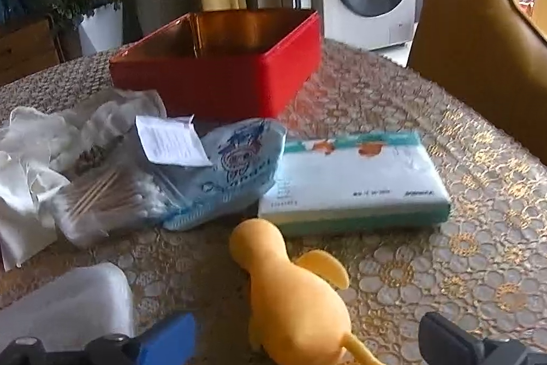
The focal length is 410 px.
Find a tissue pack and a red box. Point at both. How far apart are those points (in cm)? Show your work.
Tissue pack: pixel (356, 182), depth ~ 24.9 cm
Red box: pixel (230, 68), depth ~ 31.1 cm
Difference across the image ~ 13.8 cm
Depth difference = 31.1 - 24.9 = 6.2 cm
Distance = sqrt(difference across the image**2 + depth difference**2) = sqrt(13.8**2 + 6.2**2) = 15.1 cm
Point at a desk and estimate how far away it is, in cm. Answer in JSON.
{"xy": [509, 253], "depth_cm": 23.4}
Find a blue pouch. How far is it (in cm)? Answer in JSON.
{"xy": [230, 177], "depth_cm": 26.9}
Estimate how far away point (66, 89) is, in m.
0.485
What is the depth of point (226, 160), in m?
0.282
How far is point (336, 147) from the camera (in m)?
0.279
